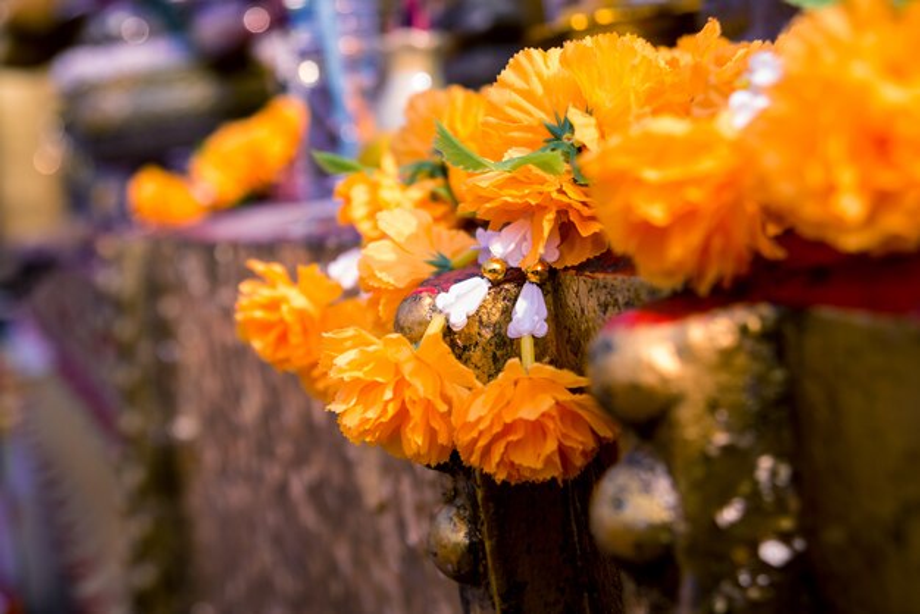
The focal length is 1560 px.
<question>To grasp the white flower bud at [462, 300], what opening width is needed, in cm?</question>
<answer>Approx. 1.3 cm</answer>
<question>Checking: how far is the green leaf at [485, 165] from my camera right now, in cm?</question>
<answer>Approx. 59.9 cm</answer>
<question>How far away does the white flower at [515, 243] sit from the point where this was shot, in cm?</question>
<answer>Approx. 60.2 cm</answer>
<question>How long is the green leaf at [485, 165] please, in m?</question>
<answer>Approx. 0.051 m</answer>
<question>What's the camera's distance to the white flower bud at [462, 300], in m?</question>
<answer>Approx. 0.602 m</answer>
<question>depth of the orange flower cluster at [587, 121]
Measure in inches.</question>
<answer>Approx. 22.4 in</answer>
